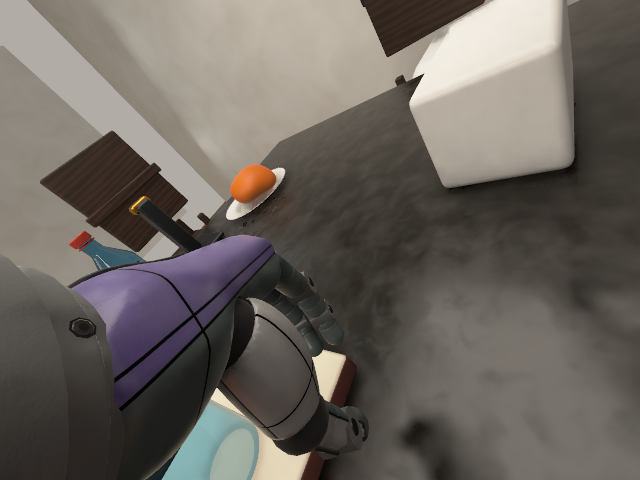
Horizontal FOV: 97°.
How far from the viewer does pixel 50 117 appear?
4.00 m

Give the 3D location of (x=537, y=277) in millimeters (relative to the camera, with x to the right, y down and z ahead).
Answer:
(180, 31, 235)

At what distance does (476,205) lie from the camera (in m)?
0.33

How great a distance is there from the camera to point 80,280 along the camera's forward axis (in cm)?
6.7

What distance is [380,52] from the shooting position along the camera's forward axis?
1.72m

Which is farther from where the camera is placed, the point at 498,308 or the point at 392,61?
the point at 392,61

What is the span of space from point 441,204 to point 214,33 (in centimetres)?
248.8

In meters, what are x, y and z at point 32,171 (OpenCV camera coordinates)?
(-3.891, -0.927, 3.842)

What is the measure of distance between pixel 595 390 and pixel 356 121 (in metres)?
0.73

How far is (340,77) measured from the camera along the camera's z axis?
6.382 ft

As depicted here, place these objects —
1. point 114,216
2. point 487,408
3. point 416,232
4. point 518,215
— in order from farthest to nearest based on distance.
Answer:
point 114,216 → point 416,232 → point 518,215 → point 487,408

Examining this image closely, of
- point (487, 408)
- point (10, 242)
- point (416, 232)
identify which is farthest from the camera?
point (10, 242)

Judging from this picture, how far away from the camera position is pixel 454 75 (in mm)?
281

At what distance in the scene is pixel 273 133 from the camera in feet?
8.65

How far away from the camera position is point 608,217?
9.28 inches

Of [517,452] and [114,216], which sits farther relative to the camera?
[114,216]

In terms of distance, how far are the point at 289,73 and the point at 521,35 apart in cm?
215.0

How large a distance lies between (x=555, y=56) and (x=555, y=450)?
0.921 ft

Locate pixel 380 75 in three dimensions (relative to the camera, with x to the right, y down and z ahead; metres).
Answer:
(0.388, -1.054, 1.819)

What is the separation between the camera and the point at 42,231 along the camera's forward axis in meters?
3.88

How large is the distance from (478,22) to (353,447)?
459mm

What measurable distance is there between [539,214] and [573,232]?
35mm

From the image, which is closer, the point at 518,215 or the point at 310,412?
the point at 310,412
